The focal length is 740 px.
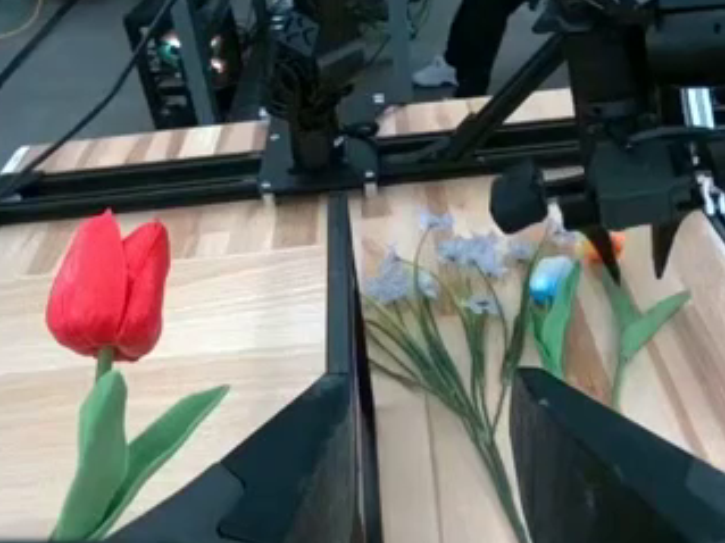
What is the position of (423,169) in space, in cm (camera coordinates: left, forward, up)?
(-6.4, 76.5, 10.6)

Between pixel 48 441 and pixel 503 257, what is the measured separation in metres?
0.415

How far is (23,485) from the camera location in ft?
1.058

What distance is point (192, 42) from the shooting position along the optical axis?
209.0 cm

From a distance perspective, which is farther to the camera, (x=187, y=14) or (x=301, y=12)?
(x=187, y=14)

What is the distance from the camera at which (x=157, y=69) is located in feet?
8.446

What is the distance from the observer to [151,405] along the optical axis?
35.4cm

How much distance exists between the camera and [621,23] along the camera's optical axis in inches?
18.06

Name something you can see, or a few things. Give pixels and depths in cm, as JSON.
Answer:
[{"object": "red artificial tulip", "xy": [110, 287], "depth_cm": 21.6}]

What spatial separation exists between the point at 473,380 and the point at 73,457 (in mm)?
297

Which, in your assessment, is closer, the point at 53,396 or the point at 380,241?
the point at 53,396

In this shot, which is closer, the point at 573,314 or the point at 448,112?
the point at 573,314

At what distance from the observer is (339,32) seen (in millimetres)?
682

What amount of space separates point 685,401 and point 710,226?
222 millimetres

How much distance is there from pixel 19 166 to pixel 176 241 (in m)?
0.301

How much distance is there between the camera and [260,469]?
0.239 ft

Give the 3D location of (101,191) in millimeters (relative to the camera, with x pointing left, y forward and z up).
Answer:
(293, 828, 89)

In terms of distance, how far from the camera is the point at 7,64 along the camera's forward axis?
11.948 ft
